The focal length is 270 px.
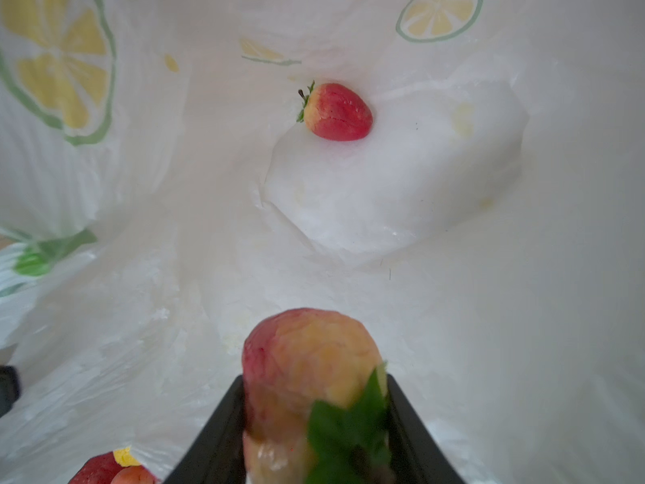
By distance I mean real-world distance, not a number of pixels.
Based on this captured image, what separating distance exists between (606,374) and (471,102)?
0.719 feet

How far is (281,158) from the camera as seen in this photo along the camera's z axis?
1.109 feet

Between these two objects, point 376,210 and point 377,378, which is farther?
point 376,210

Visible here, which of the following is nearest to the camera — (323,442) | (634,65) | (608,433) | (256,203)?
(323,442)

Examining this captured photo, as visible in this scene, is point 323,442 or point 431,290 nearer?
point 323,442

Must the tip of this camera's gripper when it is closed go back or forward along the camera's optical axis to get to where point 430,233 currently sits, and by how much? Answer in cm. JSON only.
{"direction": "forward", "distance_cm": 15.0}

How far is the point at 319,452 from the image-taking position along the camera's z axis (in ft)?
0.243

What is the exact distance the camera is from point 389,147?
0.920ft

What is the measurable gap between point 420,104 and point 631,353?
24.0 centimetres

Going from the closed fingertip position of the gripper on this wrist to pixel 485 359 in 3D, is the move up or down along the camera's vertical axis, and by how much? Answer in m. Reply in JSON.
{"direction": "down", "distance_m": 0.034}

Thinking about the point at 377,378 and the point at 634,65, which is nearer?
the point at 377,378

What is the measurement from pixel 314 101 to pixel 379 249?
0.514ft

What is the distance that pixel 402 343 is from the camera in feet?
0.770

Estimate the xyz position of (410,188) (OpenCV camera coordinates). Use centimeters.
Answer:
(8.3, -4.8, 26.2)

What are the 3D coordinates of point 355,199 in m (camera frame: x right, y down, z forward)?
(0.034, -0.041, 0.283)

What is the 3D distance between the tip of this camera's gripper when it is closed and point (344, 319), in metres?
0.026

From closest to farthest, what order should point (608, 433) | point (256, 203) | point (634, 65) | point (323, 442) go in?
point (323, 442) < point (608, 433) < point (634, 65) < point (256, 203)

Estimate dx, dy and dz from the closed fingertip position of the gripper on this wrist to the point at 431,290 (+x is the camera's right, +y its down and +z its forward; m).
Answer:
(0.096, -0.010, 0.139)

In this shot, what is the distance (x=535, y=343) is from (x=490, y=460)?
3.24 inches

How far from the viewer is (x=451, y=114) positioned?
26.1 centimetres

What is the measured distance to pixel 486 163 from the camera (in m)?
0.239

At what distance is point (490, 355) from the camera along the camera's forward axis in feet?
0.682

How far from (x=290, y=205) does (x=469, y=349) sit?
218 millimetres

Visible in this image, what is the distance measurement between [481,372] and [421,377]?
0.043m

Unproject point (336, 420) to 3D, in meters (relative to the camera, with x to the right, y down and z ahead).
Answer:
(0.004, 0.047, 0.077)

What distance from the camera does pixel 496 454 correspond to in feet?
0.640

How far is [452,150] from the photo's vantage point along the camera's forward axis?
253 mm
